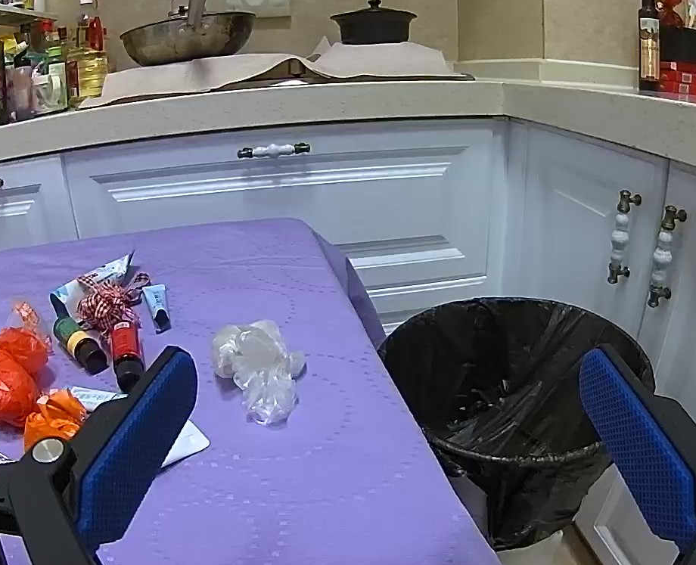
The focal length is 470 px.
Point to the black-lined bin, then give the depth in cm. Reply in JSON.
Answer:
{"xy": [508, 376], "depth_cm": 55.5}

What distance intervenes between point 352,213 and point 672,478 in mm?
771

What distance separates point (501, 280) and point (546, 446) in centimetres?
48.1

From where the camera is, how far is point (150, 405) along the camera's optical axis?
0.092 m

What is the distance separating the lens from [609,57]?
31.62 inches

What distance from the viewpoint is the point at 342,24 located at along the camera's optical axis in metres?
0.933

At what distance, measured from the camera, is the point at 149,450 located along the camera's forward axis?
0.298 ft

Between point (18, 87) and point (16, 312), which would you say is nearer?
point (16, 312)

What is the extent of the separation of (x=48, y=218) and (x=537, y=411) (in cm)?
85.0

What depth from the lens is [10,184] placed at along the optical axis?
2.274 ft

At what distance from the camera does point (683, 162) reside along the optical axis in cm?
36.3

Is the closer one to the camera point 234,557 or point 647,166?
point 234,557

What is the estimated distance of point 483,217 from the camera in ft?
2.804

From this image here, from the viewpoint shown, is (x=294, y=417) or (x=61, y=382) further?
(x=61, y=382)

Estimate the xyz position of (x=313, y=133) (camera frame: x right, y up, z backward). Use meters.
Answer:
(-0.059, 0.244, -0.743)

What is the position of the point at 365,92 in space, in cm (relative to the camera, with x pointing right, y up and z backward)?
(2.5, 30.5, -70.9)

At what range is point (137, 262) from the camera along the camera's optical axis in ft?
1.667

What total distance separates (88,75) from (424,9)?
942 mm
